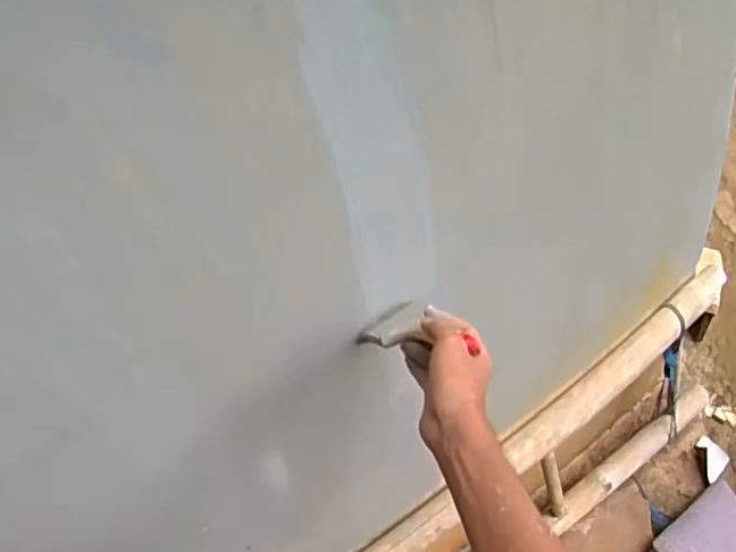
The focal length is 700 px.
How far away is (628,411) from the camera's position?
177.6 centimetres

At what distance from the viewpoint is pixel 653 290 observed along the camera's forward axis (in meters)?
1.303

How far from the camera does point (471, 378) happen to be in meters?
0.600

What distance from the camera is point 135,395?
60.3 centimetres

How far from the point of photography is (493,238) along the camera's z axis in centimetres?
84.5

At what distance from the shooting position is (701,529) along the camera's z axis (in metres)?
1.477

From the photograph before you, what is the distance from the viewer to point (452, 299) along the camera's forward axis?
853mm

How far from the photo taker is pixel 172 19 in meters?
0.426

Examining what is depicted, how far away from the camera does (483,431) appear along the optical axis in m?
0.558
